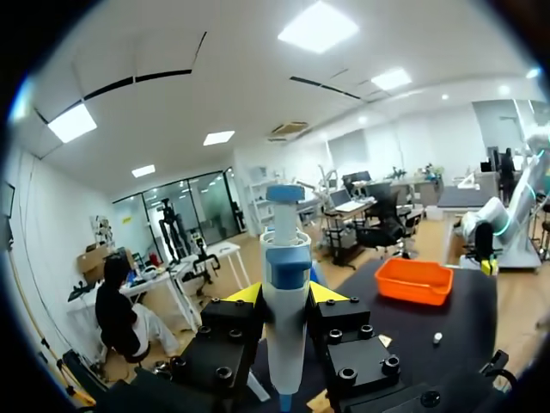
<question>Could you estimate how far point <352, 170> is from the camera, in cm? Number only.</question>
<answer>576.5</answer>
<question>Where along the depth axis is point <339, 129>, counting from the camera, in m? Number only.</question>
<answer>4.773</answer>
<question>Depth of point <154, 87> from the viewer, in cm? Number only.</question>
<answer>118.7</answer>
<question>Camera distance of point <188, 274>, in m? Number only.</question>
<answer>2.811</answer>
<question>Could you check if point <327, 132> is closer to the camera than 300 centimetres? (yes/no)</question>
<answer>No</answer>
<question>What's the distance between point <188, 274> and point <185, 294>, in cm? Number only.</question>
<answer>149.2</answer>
